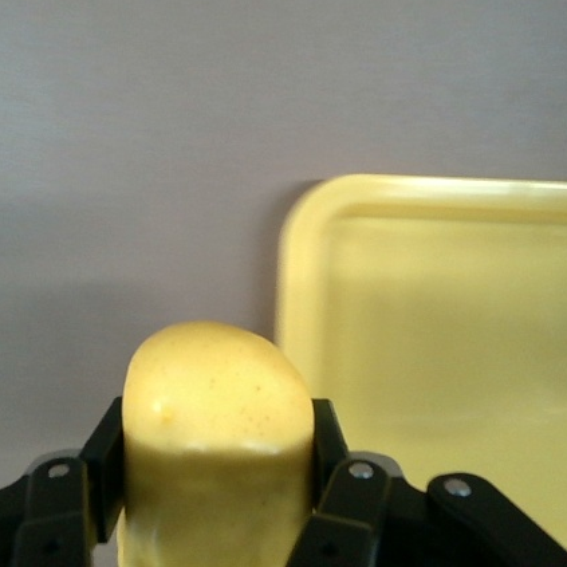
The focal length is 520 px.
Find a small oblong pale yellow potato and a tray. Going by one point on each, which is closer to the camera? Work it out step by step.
Small oblong pale yellow potato: at (217, 418), depth ≈ 13.0 cm
Tray: at (485, 326), depth ≈ 29.6 cm
Compare the depths: 13.0 < 29.6
Closer to the camera: small oblong pale yellow potato
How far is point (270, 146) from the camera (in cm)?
28.1
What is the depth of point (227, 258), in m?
0.29
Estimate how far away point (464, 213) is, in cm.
27.8
